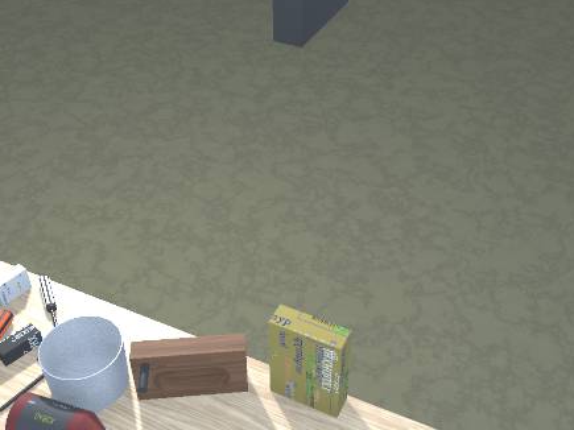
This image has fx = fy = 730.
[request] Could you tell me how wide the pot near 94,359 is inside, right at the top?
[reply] 10.6 cm
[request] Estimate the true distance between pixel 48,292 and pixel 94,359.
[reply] 15.2 cm
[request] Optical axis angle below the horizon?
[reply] 41 degrees
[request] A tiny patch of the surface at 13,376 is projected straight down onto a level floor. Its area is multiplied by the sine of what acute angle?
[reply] 90 degrees
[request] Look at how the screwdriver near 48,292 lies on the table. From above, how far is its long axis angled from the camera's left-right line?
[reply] 66 degrees
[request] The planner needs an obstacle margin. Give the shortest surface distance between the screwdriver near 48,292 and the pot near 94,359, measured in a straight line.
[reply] 2.5 cm
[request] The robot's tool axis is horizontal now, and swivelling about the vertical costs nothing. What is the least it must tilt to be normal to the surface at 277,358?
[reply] 0 degrees
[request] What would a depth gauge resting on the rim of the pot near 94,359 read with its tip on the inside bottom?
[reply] 7.5 cm
